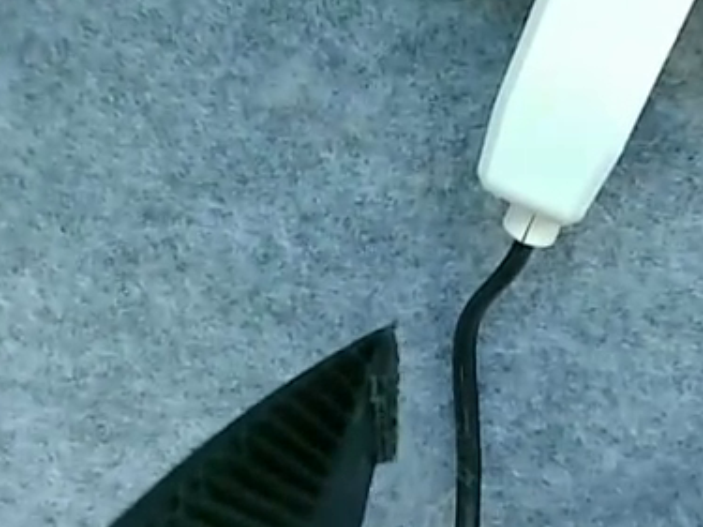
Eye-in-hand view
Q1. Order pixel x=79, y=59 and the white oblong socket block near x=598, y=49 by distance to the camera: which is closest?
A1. white oblong socket block near x=598, y=49

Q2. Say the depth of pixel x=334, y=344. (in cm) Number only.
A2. 19.3

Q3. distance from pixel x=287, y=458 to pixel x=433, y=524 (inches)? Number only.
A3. 4.1

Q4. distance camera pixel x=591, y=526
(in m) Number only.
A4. 0.188

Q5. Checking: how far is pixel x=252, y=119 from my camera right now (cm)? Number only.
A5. 18.3

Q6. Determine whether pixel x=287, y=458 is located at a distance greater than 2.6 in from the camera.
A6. yes

